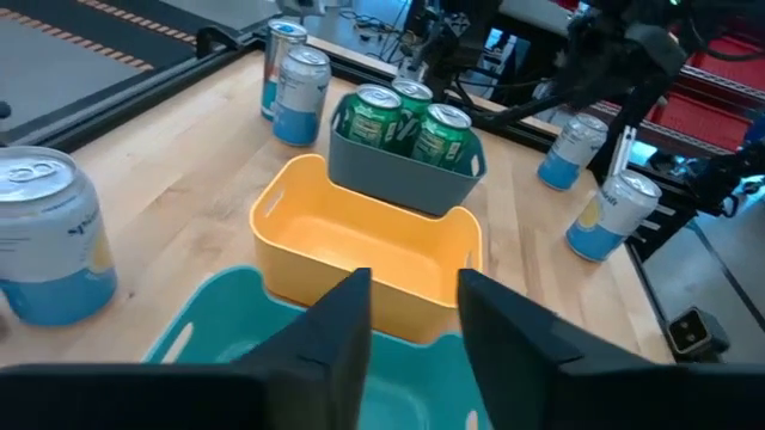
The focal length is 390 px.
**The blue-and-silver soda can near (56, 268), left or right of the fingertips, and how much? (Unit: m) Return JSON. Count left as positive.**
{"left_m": 0.226}

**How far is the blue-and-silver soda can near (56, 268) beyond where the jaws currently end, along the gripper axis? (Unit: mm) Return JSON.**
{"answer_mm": 128}

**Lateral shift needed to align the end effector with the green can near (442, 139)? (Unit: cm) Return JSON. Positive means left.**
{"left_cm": -5.6}

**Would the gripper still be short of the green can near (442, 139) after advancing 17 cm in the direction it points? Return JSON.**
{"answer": true}

